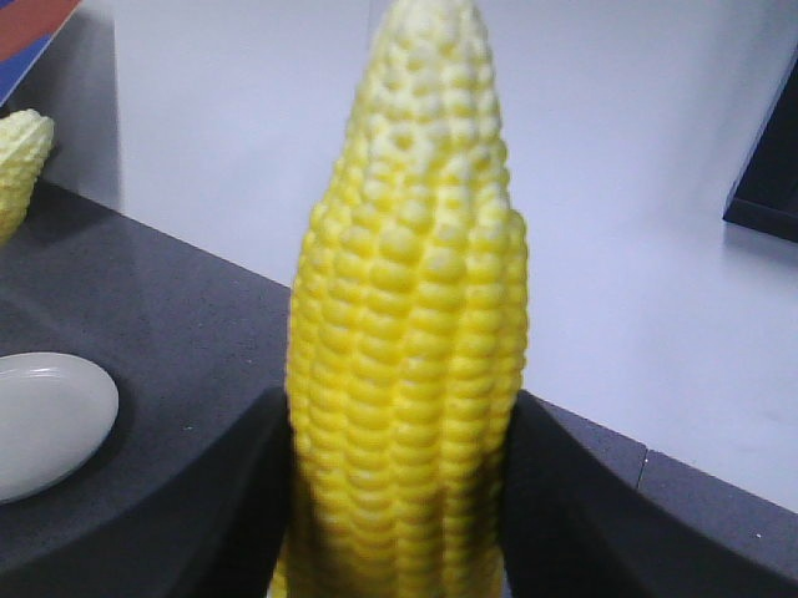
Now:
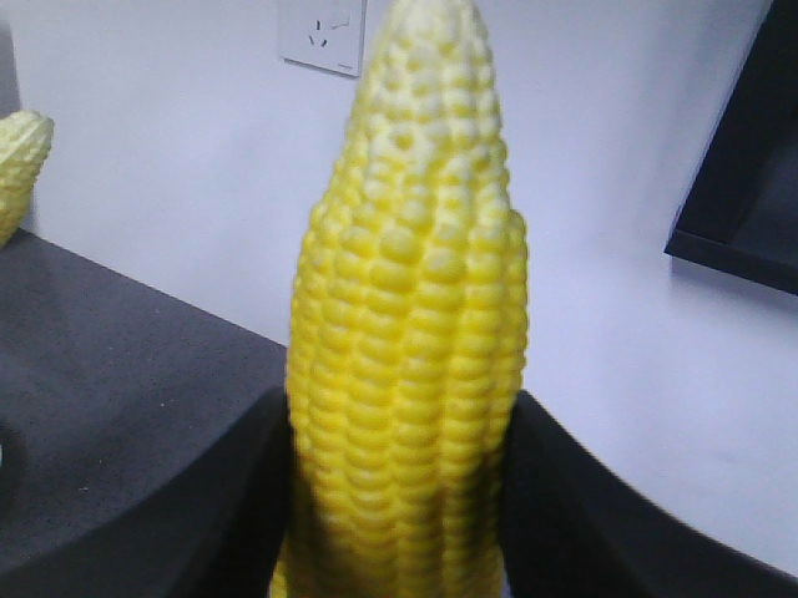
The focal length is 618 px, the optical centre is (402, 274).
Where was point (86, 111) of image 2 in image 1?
[179, 98]
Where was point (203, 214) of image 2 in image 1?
[284, 193]
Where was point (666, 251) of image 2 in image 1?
[725, 218]
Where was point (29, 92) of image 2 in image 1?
[124, 81]
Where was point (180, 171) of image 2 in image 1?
[264, 152]
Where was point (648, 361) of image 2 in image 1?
[701, 325]
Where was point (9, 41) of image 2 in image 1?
[109, 33]
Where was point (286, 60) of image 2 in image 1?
hidden
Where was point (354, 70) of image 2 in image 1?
hidden
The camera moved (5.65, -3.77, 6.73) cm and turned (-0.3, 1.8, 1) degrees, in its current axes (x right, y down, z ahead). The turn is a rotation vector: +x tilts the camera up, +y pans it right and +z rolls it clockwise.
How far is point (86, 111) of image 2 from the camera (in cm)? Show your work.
In image 1: (179, 98)
Lens distortion: small
Corrected for the turn = (179, 98) rotated by (0.3, -1.8, -1) degrees = (153, 96)
Disparity in x = 153 − 86 = 67 px
Pixels from centre = 153 − 402 = -249 px
Depth = (focal length × move right − pixels from centre × move ahead) / disparity = (618 × 5.65 − (-249) × 6.73) / 67 = (3491.7 − (-1675.77)) / 67 = 5167.47 / 67 = 77.1 cm
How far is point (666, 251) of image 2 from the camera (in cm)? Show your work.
In image 1: (725, 218)
Lens distortion: small
Corrected for the turn = (725, 218) rotated by (0.3, -1.8, -1) degrees = (700, 210)
Disparity in y = 210 − 251 = -41 px
Pixels from centre = 210 − 274 = -64 px
Depth = (focal length × move down − pixels from centre × move ahead) / disparity = (618 × (-3.77) − (-64) × 6.73) / (-41) = (-2329.86 − (-430.72)) / (-41) = -1899.14 / (-41) = 46.3 cm
